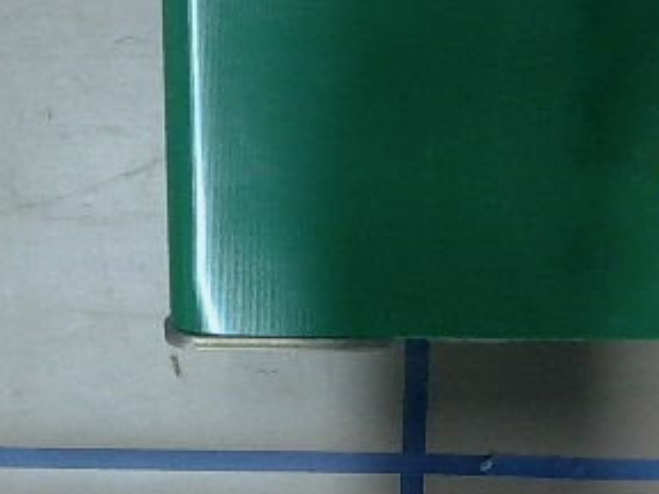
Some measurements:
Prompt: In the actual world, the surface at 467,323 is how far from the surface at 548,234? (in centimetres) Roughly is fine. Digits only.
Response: 4

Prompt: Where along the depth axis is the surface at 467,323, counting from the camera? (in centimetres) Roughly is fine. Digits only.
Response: 37

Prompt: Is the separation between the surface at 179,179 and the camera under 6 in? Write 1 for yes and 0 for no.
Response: 0

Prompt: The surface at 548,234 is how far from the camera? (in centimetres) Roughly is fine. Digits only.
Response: 36

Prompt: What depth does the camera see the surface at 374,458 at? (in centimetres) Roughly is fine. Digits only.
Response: 47

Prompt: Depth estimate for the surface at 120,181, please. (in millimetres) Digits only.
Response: 430

